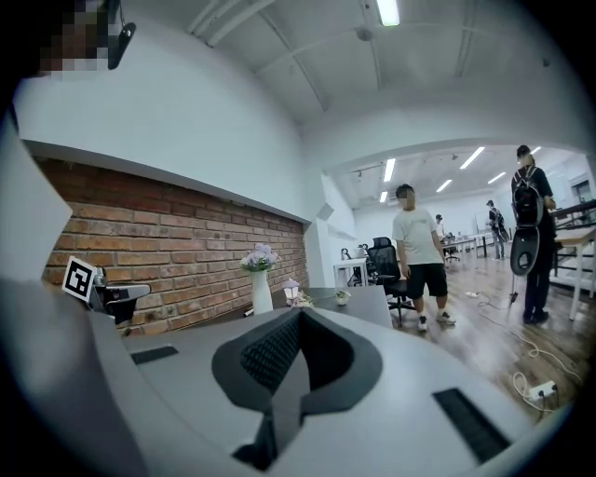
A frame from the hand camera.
**how far away is pixel (173, 274) from the camera in this shot**
~49.8 cm

**Could you estimate how far pixel (235, 146) is from the camera?**
~75.8 cm

**Which one's further back, pixel (229, 178) or pixel (311, 114)?**
pixel (311, 114)

**In this picture, how far from the camera is pixel (259, 227)?**
~107.0 cm

